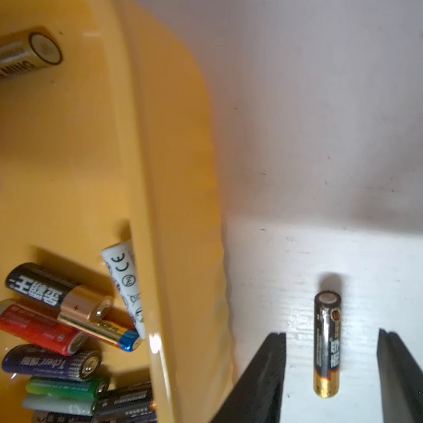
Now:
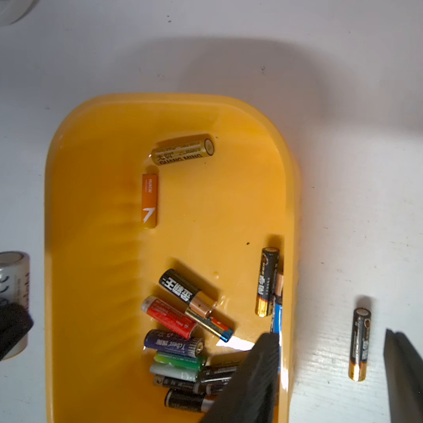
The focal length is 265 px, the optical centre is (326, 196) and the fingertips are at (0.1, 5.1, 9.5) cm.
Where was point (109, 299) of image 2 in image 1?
out of view
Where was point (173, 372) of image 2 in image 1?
[58, 406]
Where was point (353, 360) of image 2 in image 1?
[318, 370]
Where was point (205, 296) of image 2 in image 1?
[87, 292]
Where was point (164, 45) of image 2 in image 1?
out of view
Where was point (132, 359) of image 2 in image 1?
out of view
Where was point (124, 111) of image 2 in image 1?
out of view
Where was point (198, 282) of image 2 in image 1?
[77, 273]
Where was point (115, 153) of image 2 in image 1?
out of view
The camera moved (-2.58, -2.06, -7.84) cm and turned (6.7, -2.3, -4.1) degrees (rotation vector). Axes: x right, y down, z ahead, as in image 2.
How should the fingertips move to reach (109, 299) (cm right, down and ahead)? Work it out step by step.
In image 1: out of view, so can't triangulate
Estimated depth ≈ 20.5 cm
Right of the camera ≈ -16.9 cm
Down from the camera ≈ 7.5 cm
Offset = (right, down, depth) − fingertips = (-16.9, 7.5, 20.5) − (0.1, 5.1, 9.5) = (-17.0, 2.4, 11.0) cm
Between the fingers? no
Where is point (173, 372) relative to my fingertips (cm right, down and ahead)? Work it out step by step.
In image 1: (58, 406)
Lens distortion: small
With the camera's turn undone = (58, 406) rotated by (-6.7, 2.3, 4.1) degrees = (37, 429)
Shift in x = 37 − 173 = -136 px
Pixels from centre = 37 − 326 = -289 px
Depth = (focal length × move right − pixels from centre × move ahead) ÷ shift = (265 × (-2.58) − (-289) × (-7.84)) ÷ (-136) = (-683.7 − 2265.76) ÷ (-136) = -2949.46 ÷ (-136) = 21.7 cm
Right of the camera ≈ -12.6 cm
Down from the camera ≈ 13.5 cm
Offset = (right, down, depth) − fingertips = (-12.6, 13.5, 21.7) − (0.1, 5.1, 9.5) = (-12.7, 8.4, 12.2) cm
Between the fingers? no
